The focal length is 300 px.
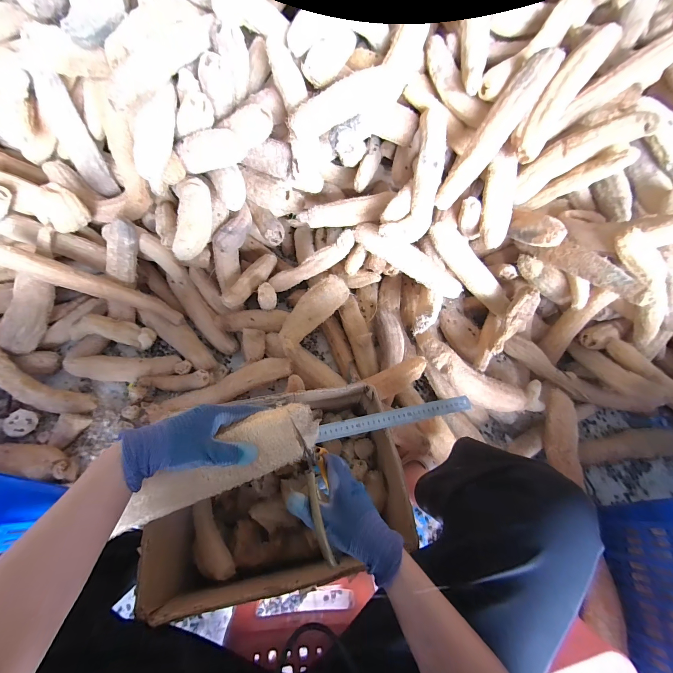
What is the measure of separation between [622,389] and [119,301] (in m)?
1.42

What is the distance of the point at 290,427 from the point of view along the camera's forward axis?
1.112 ft

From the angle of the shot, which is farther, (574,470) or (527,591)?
(574,470)

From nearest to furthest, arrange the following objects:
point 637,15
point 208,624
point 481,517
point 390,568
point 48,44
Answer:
1. point 390,568
2. point 481,517
3. point 208,624
4. point 48,44
5. point 637,15

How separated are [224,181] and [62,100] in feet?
1.66

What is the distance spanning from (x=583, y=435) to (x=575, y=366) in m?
0.20

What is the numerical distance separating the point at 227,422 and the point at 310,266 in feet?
2.10

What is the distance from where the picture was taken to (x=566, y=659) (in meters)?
0.44

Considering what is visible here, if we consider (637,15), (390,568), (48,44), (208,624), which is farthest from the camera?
(637,15)

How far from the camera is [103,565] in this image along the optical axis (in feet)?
1.51

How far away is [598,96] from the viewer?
749 mm

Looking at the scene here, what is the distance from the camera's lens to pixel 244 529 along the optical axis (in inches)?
21.31

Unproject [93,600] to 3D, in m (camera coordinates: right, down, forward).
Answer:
(-0.358, 0.390, 0.437)

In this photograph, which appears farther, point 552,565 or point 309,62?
point 309,62

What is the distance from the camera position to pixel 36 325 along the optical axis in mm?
808

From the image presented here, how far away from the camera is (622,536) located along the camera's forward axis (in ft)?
2.25

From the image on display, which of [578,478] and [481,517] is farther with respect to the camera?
[578,478]

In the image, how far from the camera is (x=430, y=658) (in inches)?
11.01

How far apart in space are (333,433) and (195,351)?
0.57 meters

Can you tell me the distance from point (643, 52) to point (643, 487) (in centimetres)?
111.5

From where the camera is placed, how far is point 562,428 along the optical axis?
2.492 feet

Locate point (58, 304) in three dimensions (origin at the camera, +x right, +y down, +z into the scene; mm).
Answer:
(-854, -97, 909)

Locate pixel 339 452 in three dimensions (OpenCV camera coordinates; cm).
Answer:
(0.6, 23.5, 60.2)
